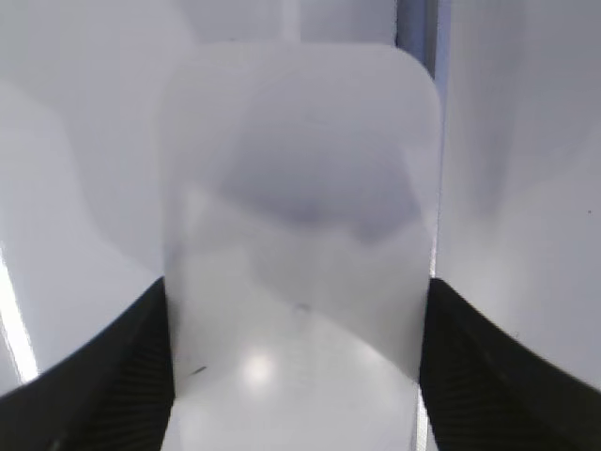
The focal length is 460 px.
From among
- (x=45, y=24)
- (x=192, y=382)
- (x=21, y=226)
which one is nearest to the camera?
(x=192, y=382)

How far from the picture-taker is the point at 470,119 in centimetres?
18.8

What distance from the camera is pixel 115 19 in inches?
6.41

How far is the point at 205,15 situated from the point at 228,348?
0.381 ft

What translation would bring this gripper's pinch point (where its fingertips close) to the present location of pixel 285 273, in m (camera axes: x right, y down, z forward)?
(-0.003, -0.011, -0.018)

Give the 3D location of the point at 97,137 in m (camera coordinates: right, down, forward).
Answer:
(-0.078, -0.027, 0.176)

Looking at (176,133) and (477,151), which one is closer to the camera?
(176,133)

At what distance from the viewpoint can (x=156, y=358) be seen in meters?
0.09

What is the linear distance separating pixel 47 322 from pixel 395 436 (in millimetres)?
160

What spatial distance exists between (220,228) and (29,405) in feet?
0.15

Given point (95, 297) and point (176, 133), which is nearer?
point (176, 133)

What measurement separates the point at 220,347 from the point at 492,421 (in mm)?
59

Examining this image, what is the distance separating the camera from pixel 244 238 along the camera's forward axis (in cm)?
10.1

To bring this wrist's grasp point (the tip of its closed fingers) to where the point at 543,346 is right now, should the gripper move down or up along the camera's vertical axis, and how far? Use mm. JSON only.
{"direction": "down", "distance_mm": 44}

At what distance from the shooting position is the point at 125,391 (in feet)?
0.26

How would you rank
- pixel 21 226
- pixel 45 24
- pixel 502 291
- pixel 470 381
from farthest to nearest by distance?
pixel 502 291 > pixel 21 226 > pixel 45 24 > pixel 470 381

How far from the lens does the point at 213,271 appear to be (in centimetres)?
10.3

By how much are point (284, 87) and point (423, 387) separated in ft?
0.25

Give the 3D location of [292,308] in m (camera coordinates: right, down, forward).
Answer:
(-0.002, 0.023, 0.105)

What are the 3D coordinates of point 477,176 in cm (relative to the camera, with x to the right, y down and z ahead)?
(7.4, -1.4, 19.7)

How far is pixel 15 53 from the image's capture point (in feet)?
0.54

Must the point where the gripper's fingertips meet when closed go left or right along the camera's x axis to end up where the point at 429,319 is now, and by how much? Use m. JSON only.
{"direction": "right", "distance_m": 0.030}

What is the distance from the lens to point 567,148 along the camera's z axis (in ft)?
0.64

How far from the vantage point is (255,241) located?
0.10 metres

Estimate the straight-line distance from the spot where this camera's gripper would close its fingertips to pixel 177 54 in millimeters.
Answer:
103

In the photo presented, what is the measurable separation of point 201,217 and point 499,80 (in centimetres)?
14.0

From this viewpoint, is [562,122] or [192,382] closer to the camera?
[192,382]
